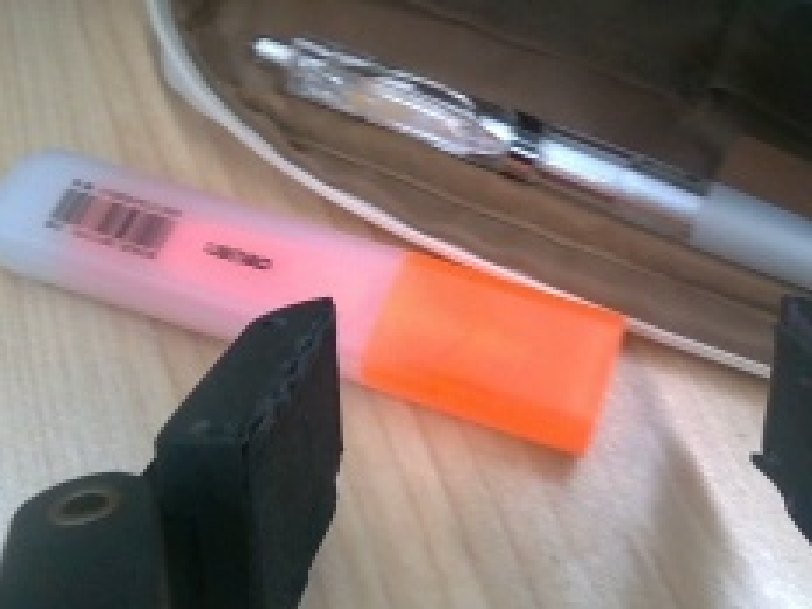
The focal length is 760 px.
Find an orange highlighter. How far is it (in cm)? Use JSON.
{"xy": [498, 351], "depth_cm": 12.5}
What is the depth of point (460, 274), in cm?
13.0
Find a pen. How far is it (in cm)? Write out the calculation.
Position in the image: (719, 218)
Opposite edges: (631, 217), (652, 162)
Size in the image = sqrt((652 - 631)^2 + (217 - 162)^2) = 59 px
Real size: about 1.1 cm
Distance from the camera = focal length * real size / size in the image = 760 * 1.1 / 59 = 14.2 cm
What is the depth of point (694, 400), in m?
0.137
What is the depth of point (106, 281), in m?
0.137
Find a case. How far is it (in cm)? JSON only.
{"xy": [722, 26], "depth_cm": 15.9}
